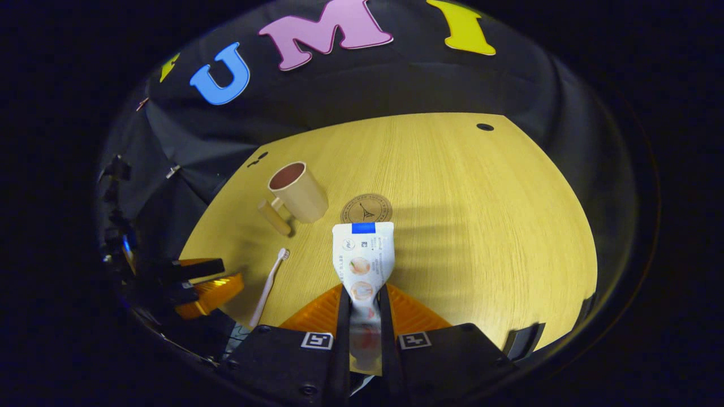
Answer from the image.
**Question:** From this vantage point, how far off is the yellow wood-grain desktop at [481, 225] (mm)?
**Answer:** 231mm.

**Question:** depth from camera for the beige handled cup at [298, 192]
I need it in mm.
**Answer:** 280mm.

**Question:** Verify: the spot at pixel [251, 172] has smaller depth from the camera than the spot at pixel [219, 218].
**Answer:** No.

